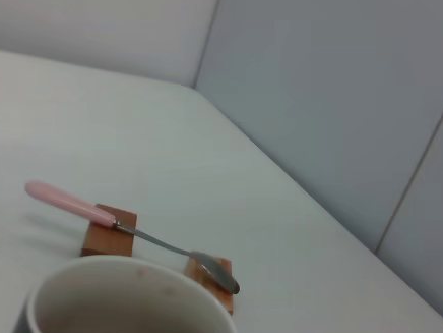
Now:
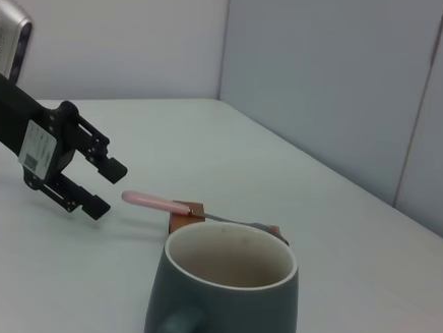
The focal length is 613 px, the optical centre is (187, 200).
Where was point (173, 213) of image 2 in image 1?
[92, 221]
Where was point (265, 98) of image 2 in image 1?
[246, 96]
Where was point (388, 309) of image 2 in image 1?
out of view
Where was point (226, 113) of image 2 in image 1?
[198, 106]
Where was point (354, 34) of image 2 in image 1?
[364, 36]
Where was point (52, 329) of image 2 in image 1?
out of view
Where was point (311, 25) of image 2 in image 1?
[314, 19]
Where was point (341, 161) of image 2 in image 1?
[322, 187]
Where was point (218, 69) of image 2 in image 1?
[199, 54]
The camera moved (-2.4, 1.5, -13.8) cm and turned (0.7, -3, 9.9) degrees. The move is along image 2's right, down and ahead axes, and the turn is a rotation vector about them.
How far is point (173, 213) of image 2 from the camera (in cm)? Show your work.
Same point in image 1: (92, 221)
Lens distortion: small
Without the rotation = (92, 221) rotated by (-0.7, 3, -9.9) degrees = (130, 241)
Shift in x = 130 - 173 = -43 px
Pixels from centre = 130 - 187 = -57 px
Depth = (focal length · move right - pixels from centre · move ahead) / shift = (613 · (-2.4) - (-57) · (-13.8)) / (-43) = (-1471.2 - 786.6) / (-43) = -2257.8 / (-43) = 52.5 cm
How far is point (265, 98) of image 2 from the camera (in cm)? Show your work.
Same point in image 1: (246, 96)
Lens distortion: small
Without the rotation = (246, 96) rotated by (-0.7, 3, -9.9) degrees = (260, 92)
Shift in y = 92 - 98 = -6 px, too small to triangulate
Depth by eye ≈ 89.6 cm
